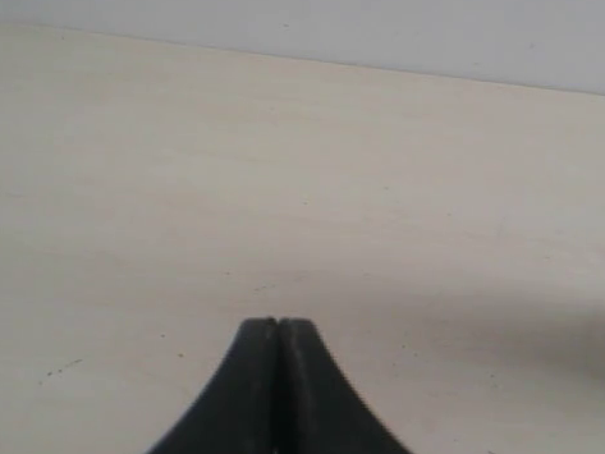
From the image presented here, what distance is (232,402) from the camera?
0.09 m

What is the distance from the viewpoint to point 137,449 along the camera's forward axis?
0.961ft

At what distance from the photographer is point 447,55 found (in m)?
0.66

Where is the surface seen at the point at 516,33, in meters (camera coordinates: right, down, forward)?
(0.215, -0.195, 0.642)

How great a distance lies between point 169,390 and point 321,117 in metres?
0.32

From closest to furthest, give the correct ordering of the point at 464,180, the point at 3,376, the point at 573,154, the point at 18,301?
the point at 3,376, the point at 18,301, the point at 464,180, the point at 573,154

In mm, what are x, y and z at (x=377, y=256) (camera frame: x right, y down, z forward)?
(50, 19, 423)

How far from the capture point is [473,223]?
46.6 centimetres

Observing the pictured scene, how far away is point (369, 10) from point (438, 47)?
83 millimetres

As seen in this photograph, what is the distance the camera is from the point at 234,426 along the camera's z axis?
8.0 cm

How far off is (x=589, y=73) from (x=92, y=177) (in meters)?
0.51

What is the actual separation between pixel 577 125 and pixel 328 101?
0.787 feet

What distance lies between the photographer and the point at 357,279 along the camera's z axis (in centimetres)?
40.2

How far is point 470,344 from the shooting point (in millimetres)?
371

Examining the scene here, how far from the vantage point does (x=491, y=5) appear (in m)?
0.62

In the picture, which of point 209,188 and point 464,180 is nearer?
point 209,188

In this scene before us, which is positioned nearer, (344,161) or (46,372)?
(46,372)

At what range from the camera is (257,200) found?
0.46 meters

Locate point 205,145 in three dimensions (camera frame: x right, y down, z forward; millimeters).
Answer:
(-79, -67, 506)

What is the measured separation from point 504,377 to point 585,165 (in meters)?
0.27

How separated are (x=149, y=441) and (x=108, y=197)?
0.20 metres

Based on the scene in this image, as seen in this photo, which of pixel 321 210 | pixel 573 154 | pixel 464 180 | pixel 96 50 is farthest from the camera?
pixel 96 50

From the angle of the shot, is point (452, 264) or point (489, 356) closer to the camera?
point (489, 356)
